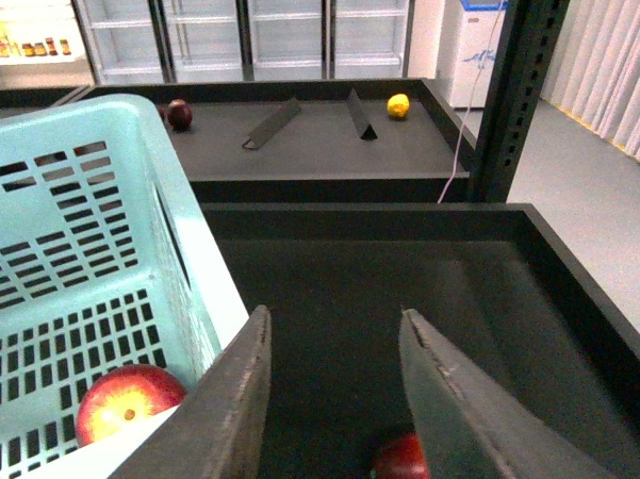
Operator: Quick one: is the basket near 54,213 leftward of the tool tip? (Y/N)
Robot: Y
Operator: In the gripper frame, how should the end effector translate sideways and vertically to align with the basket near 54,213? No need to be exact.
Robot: The gripper should go 22 centimetres to the left and 10 centimetres down.
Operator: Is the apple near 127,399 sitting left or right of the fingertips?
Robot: I'm going with left.
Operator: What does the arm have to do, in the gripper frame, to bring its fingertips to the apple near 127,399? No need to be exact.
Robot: The TCP reaches the apple near 127,399 after a tool-frame translation of 13 centimetres to the left, 18 centimetres down and 11 centimetres forward.
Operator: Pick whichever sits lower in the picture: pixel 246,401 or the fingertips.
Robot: Pixel 246,401 is lower in the picture.
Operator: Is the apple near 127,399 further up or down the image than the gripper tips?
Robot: The apple near 127,399 is further down in the image.
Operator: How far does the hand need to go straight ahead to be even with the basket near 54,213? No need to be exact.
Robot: 25 centimetres or so.
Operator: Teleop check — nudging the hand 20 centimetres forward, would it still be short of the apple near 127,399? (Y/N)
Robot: N
